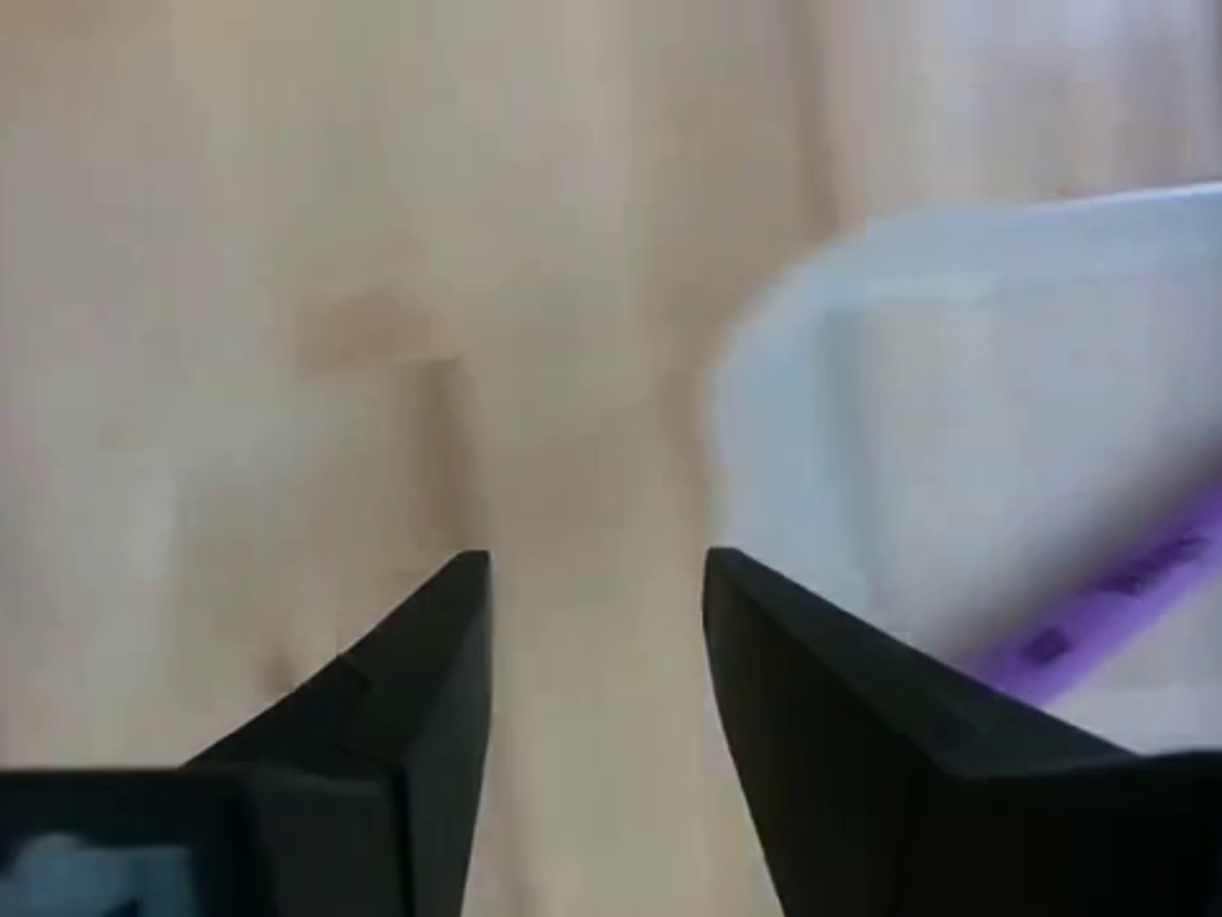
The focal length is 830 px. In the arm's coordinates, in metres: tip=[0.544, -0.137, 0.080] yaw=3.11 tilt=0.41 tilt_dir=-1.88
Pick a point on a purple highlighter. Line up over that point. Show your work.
Purple highlighter: at (1045, 658)
Where the gripper would land: (541, 550)
Offset right in the picture ≈ 0.125 m
Offset up in the picture ≈ -0.027 m
Picture right, in the arm's axes = (cos(yaw), sin(yaw)) = (cos(3.11), sin(3.11)) = (-1.000, 0.032)
Picture up, in the arm's axes = (-sin(yaw), cos(yaw)) = (-0.032, -1.000)
Move = offset right × picture right + offset up × picture up = 0.125 × (-1.000, 0.032) + (-0.027) × (-0.032, -1.000) = (-0.124, 0.031) m
Goal = tip + move = (0.544, -0.137) + (-0.124, 0.031) = (0.420, -0.106) m
Distance to move = √((-0.124)² + 0.031²) = 0.128 m
Already lined up (within 0.02 m)? 0.128 ≥ 0.02, so no
